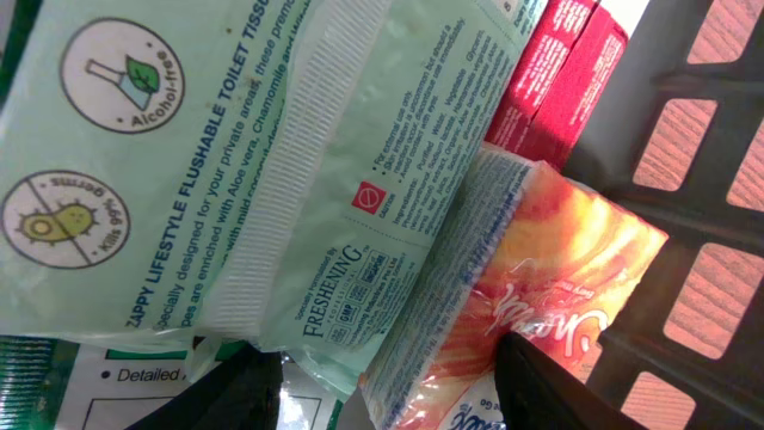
(1) If your eyes travel down the frame, which of the pale green flushable-tissue pack @ 239,179 or the orange-and-white packet @ 561,263 is the final one they meet?
A. the pale green flushable-tissue pack
B. the orange-and-white packet
Solution: B
(2) Scanning the photo from its left edge to its right, does the centre come before or after the pale green flushable-tissue pack @ 239,179?
A. before
B. after
Solution: B
(3) Does nudging the pale green flushable-tissue pack @ 239,179 on its right side, as the camera sees it, move it farther or closer, relative to the orange-and-white packet @ 561,263?
A. closer
B. farther
Solution: B
